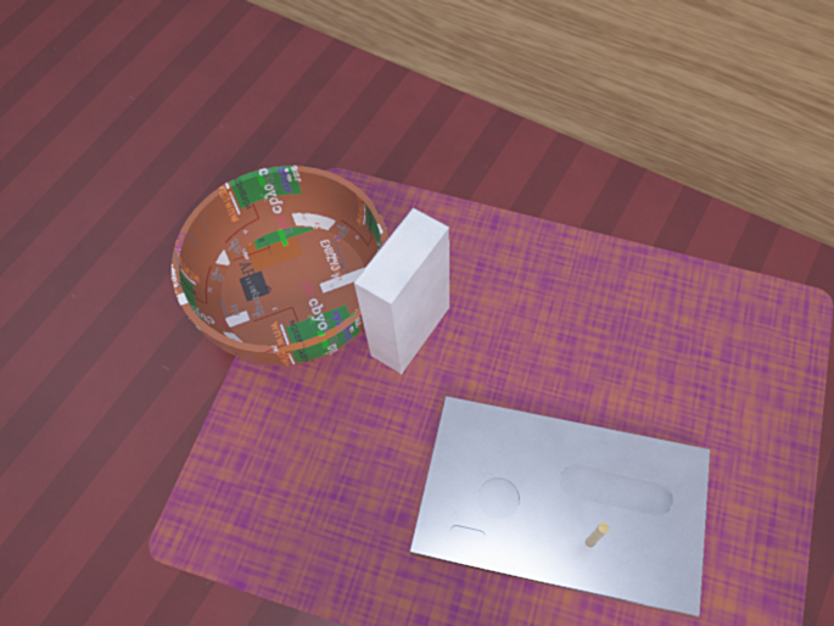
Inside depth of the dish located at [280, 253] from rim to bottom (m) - 0.042 m
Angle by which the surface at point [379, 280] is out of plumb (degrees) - 90°
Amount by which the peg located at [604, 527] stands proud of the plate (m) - 0.039 m
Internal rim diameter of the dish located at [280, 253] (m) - 0.117 m
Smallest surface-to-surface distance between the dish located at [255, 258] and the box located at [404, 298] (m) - 0.004 m
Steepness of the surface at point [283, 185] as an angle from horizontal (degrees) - 84°
